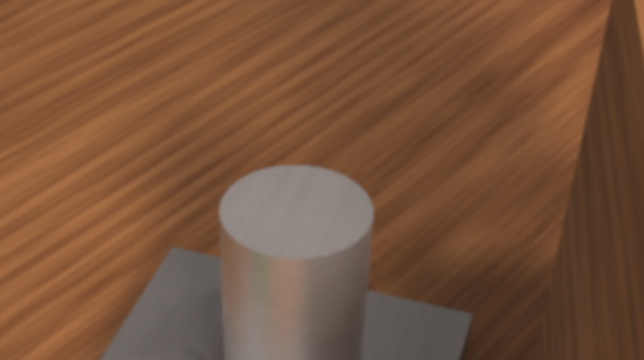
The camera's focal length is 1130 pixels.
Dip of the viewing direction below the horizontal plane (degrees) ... 36°
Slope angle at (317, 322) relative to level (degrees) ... 90°
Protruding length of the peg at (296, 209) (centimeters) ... 6.7 cm
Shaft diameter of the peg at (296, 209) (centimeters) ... 3.5 cm
